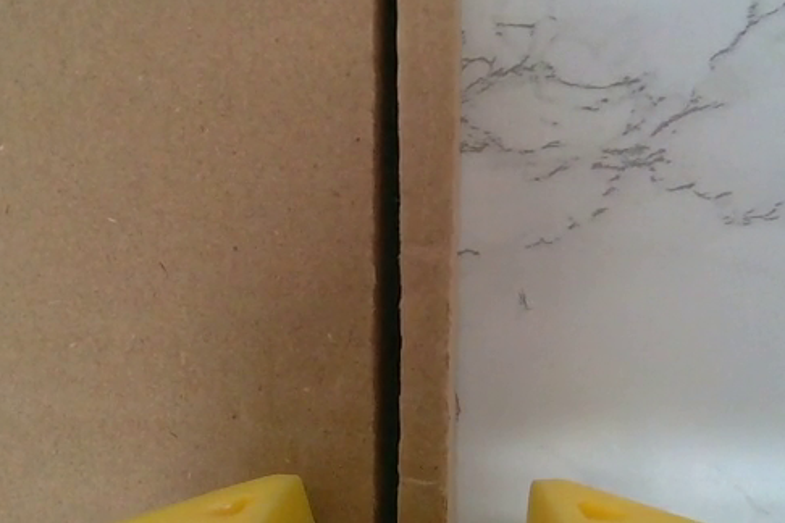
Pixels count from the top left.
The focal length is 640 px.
For the box @ (x=175, y=125), what's the left/right correction for the gripper? Use a full sentence.
=> The arm's lateral step to align the jaws with the box @ (x=175, y=125) is 0.039 metres left.
How far away along the pointing direction is the box @ (x=175, y=125) from the gripper fingertips? Use a full sentence.
=> The box @ (x=175, y=125) lies ahead of the gripper tips, along the gripper axis, by 0.033 metres.
Using the camera on my hand, how far up or down is the box @ (x=175, y=125) from where I point? Use a full sentence.
=> To line the gripper up with the box @ (x=175, y=125) in its own frame, it must move 0.049 metres up.
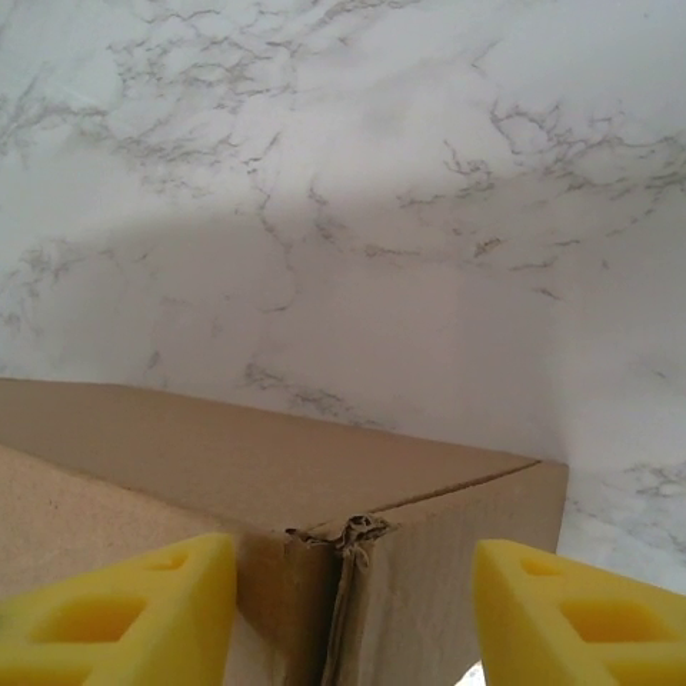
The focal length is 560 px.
For the cardboard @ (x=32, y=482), what's the left/right correction for the gripper? Use a full sentence.
=> The arm's lateral step to align the jaws with the cardboard is 0.078 metres left.
How far away along the pointing direction is the cardboard from the gripper fingertips? Use a full sentence.
=> The cardboard lies ahead of the gripper tips, along the gripper axis, by 0.038 metres.
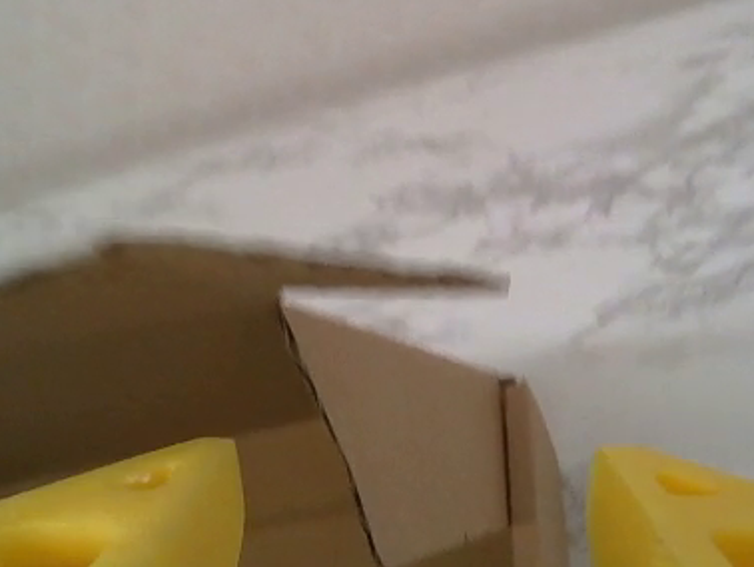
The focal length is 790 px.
How far away along the pointing direction is the cardboard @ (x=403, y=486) from the gripper fingertips? Use a full sentence.
=> The cardboard lies ahead of the gripper tips, along the gripper axis, by 0.050 metres.
